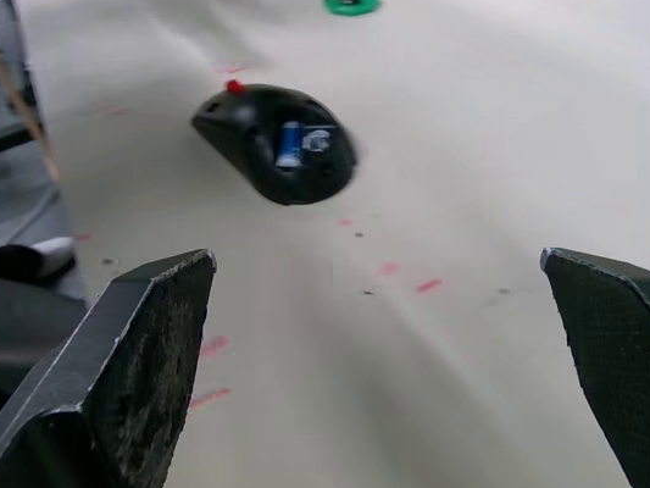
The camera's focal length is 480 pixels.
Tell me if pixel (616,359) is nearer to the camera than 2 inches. no
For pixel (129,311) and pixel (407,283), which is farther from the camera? pixel (407,283)
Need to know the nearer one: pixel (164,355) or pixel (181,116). pixel (164,355)
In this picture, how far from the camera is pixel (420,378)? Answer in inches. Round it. 7 inches
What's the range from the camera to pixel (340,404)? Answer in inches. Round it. 7 inches
